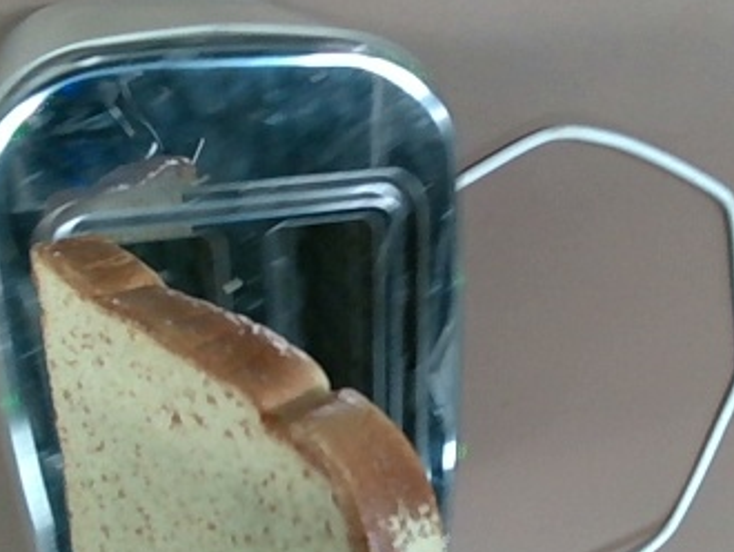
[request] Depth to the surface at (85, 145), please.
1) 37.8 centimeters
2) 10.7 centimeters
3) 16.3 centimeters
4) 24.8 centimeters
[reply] 4)
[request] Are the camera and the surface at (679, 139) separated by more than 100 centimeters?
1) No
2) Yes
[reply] 1)
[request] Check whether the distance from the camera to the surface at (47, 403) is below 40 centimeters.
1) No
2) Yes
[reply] 2)
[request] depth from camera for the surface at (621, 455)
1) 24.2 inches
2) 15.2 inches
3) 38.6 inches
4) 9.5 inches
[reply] 1)
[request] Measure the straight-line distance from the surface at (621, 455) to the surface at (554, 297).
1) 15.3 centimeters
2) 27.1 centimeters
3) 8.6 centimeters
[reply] 1)
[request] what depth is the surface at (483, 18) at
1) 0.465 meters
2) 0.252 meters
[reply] 1)
